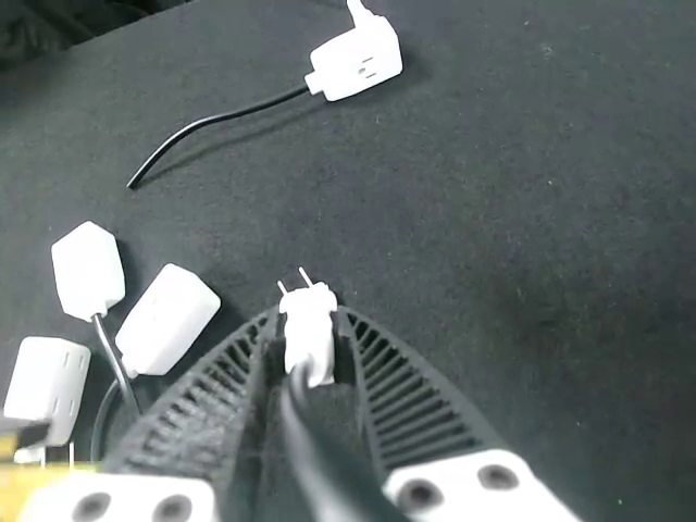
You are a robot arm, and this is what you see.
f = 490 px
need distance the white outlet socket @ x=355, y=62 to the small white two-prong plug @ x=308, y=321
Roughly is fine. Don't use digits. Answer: twenty centimetres
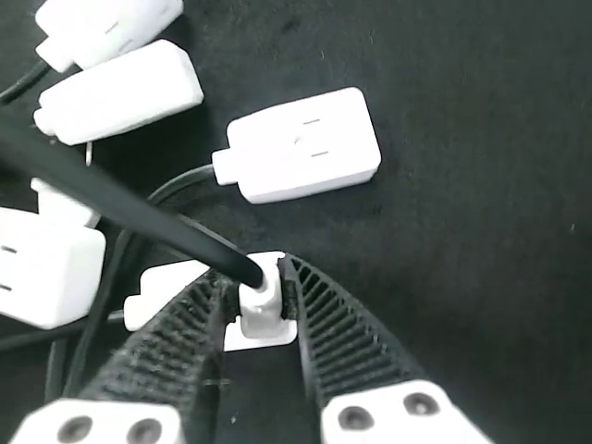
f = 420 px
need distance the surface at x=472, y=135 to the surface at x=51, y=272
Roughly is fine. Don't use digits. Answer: fifteen centimetres
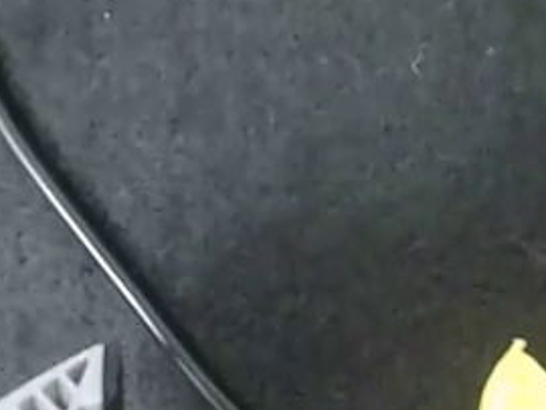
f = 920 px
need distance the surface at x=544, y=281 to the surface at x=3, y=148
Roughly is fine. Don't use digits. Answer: eight centimetres
